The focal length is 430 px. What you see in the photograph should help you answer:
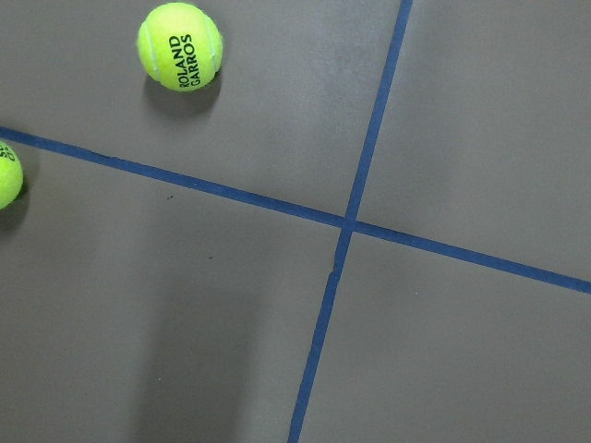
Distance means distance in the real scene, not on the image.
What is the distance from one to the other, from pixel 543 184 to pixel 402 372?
207mm

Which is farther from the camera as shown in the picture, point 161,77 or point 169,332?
point 169,332

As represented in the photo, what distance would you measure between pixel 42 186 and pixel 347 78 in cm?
29.1

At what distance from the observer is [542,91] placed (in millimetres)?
384

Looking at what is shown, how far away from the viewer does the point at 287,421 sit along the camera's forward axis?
36.3 cm

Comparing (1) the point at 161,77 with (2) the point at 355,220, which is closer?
(1) the point at 161,77

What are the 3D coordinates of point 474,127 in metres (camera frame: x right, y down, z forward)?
(0.159, -0.083, 0.382)

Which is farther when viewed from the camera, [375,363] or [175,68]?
[375,363]

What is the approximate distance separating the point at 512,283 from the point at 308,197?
0.634 feet

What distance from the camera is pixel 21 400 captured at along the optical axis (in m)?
0.366

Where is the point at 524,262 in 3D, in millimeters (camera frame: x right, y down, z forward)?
(199, 37, 373)

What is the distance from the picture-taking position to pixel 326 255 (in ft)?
1.228

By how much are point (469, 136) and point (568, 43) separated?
4.99 inches

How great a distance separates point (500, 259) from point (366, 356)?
0.145 metres

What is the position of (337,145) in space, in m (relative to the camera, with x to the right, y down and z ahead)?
(0.036, -0.067, 0.382)

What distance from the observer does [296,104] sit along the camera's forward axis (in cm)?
38.4

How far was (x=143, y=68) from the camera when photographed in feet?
1.272

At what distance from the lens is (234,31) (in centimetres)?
38.9

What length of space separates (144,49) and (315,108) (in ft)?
0.487

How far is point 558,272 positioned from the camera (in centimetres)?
37.2

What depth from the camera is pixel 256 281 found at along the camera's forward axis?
1.223 ft
